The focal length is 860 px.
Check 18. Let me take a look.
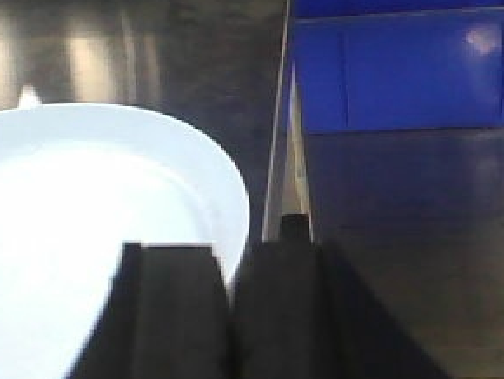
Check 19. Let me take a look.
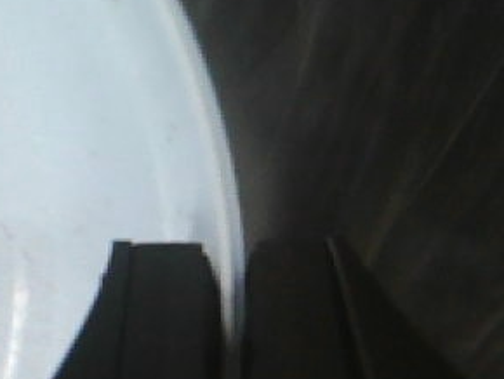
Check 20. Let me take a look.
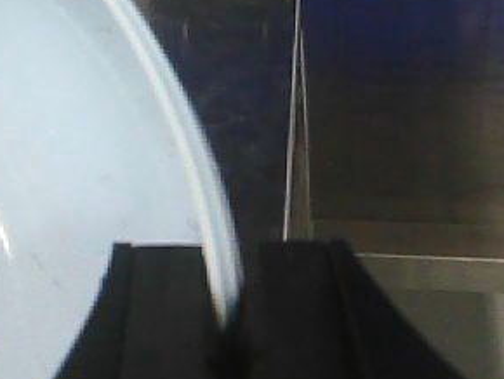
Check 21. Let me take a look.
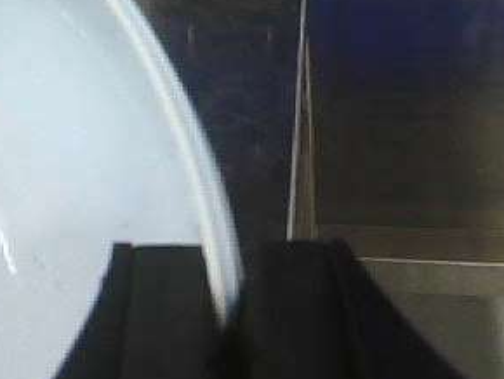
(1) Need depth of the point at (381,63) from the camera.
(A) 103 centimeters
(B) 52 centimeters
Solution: (A)
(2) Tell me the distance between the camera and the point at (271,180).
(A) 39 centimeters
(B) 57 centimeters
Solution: (A)
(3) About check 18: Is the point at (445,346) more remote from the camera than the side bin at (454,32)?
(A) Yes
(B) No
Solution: (B)
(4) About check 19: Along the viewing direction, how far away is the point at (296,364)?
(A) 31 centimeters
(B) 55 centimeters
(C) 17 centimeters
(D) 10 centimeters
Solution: (D)
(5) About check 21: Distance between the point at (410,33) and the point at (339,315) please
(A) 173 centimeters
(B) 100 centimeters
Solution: (B)
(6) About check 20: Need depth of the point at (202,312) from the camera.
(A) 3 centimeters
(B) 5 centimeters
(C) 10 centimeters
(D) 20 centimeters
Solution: (C)
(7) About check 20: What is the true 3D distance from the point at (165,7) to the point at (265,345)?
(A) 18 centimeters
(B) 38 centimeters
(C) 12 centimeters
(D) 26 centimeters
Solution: (B)
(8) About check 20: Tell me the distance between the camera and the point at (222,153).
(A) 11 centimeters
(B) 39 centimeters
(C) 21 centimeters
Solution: (B)
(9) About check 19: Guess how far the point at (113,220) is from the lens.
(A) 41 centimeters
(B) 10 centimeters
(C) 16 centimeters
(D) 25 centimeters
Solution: (C)
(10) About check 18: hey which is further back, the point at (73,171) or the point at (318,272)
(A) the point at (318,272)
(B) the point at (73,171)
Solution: (B)
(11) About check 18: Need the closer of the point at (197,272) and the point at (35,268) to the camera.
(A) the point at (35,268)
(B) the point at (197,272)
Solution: (B)
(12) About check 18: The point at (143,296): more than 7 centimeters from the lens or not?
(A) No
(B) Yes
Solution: (B)
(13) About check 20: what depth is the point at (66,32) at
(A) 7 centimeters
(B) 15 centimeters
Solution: (B)
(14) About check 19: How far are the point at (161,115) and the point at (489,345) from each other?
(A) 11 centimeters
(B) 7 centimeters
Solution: (B)
